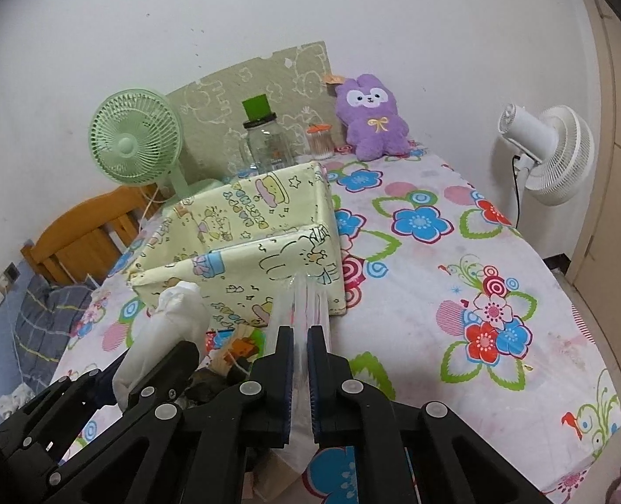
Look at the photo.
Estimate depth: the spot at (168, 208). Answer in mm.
approximately 591 millimeters
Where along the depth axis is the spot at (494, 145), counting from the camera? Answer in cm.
approximately 63.2 centimeters
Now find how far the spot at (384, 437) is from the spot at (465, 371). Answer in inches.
approximately 6.3 inches
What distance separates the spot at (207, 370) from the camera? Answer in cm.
approximately 20.0 centimeters
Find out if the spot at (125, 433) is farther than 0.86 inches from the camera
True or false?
true
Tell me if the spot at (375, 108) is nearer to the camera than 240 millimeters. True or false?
false
